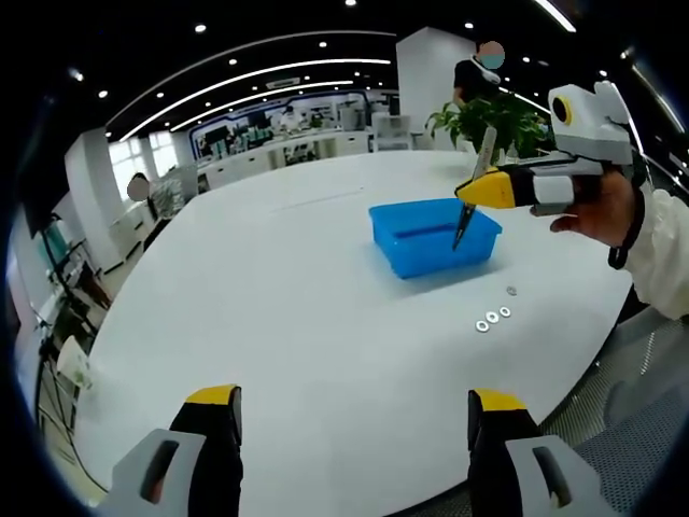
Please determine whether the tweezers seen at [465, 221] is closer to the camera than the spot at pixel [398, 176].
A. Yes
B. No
A
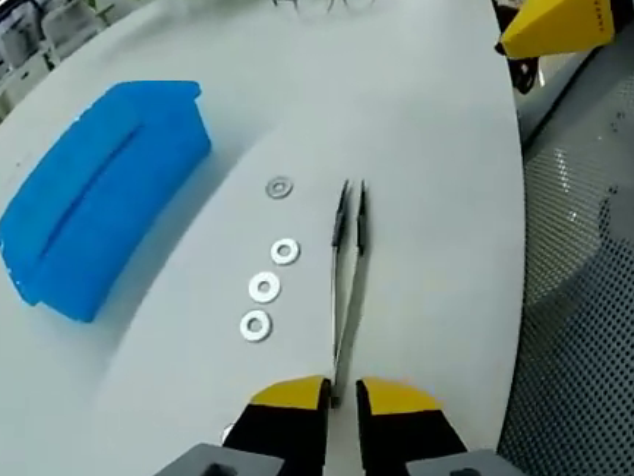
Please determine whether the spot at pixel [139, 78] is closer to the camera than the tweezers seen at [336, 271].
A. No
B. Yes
A
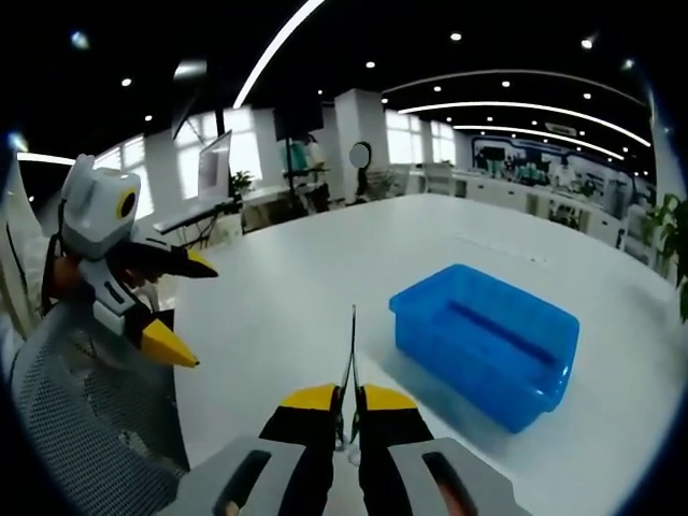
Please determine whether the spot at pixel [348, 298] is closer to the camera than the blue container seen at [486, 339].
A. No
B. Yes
A
